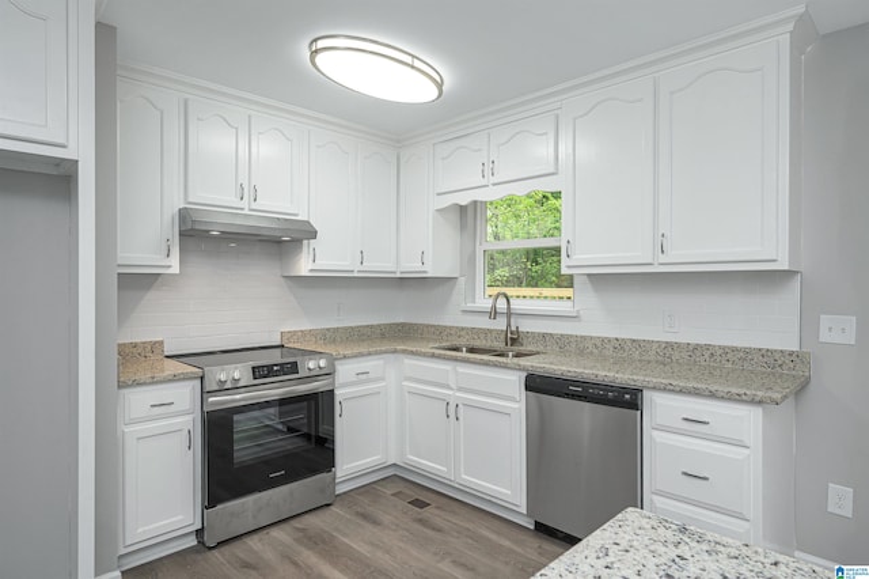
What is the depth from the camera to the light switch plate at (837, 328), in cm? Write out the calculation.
Edges: (818, 329), (856, 329)
Physical size parallel to the image plane ≈ 17.3 cm
Apparent size = 856 - 818 = 38 px
Focal length ≈ 520 px
Depth = focal length · physical size / apparent size = 520 · 17.3 / 38 = 236.7 cm
